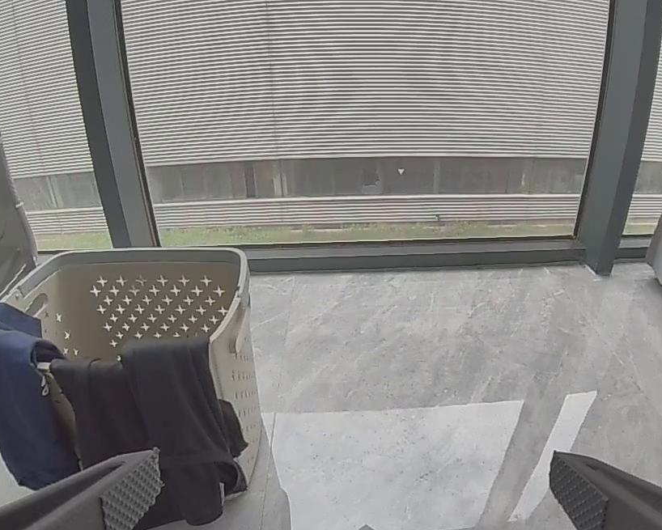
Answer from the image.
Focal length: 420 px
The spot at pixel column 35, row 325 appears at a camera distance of 0.595 metres.
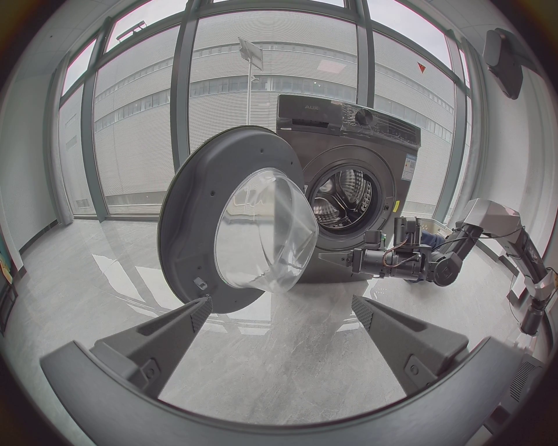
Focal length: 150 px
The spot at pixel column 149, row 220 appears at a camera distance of 1.316 metres.
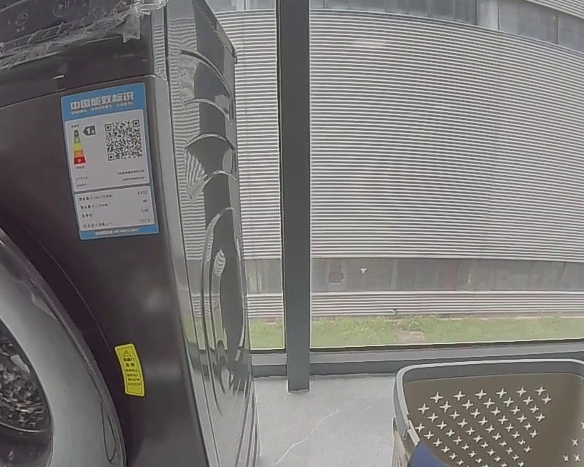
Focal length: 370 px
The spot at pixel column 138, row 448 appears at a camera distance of 0.318 metres.
